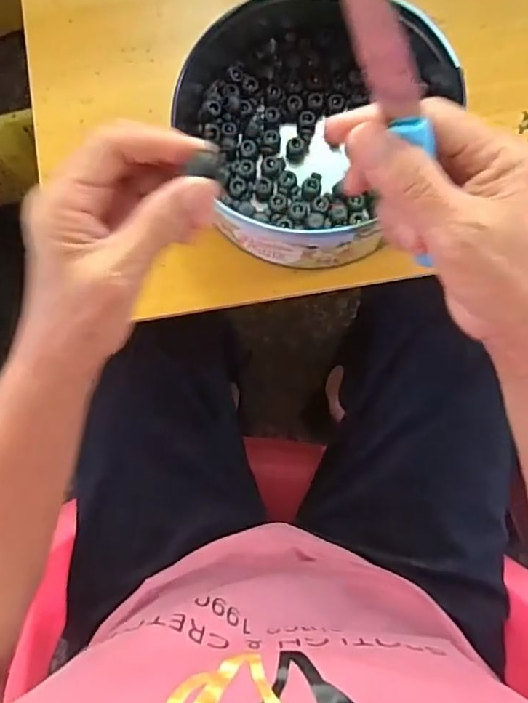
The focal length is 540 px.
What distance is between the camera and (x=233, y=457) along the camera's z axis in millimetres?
551

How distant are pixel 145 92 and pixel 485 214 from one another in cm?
31.8

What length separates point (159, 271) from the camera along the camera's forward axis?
40.4 centimetres

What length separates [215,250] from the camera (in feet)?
1.377

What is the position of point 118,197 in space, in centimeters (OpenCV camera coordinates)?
(-7.6, -8.1, 27.4)

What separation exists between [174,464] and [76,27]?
394 millimetres

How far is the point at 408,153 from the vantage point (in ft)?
0.756

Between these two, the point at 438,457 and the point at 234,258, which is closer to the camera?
the point at 234,258

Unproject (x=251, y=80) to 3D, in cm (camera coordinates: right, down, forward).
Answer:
(-1.1, -21.7, 41.5)

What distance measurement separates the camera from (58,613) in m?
0.466

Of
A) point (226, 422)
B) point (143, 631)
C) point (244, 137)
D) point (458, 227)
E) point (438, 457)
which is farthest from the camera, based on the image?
point (226, 422)

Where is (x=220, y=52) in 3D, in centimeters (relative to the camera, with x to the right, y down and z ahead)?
(-3.5, -23.6, 40.9)

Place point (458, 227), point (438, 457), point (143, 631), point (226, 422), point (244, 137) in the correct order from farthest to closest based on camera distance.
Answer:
point (226, 422) → point (438, 457) → point (244, 137) → point (143, 631) → point (458, 227)

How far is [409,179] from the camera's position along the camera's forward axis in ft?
0.749

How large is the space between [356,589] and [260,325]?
1.906ft

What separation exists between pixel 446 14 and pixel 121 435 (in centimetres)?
45.1

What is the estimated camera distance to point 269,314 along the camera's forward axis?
92.5cm

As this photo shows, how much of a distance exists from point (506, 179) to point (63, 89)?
366 mm

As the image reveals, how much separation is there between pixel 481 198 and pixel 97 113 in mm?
328

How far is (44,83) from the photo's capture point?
432 mm

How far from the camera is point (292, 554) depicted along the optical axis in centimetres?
43.6

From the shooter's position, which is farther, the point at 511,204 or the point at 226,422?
the point at 226,422
